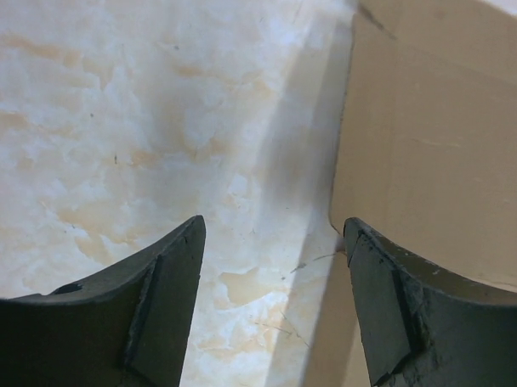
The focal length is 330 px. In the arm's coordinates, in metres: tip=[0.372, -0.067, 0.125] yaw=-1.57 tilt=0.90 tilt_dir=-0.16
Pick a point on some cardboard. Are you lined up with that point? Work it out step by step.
Cardboard: pixel (440, 164)
Spot straight below the gripper: (252, 210)
Gap right in the image ≈ 0.164 m
Gap up in the image ≈ 0.038 m
Image right, in the arm's axes = (cos(yaw), sin(yaw)) = (cos(-1.57), sin(-1.57)) = (0.001, -1.000)
Image up, in the arm's axes = (-sin(yaw), cos(yaw)) = (1.000, 0.001)
Move = gap right × image right + gap up × image up = 0.164 × (0.001, -1.000) + 0.038 × (1.000, 0.001) = (0.038, -0.164) m
Target = tip + move = (0.372, -0.067) + (0.038, -0.164) = (0.410, -0.231) m
Length of the move = √(0.038² + (-0.164)²) = 0.168 m
Lined up (within 0.02 m)? 0.168 ≥ 0.02, so no
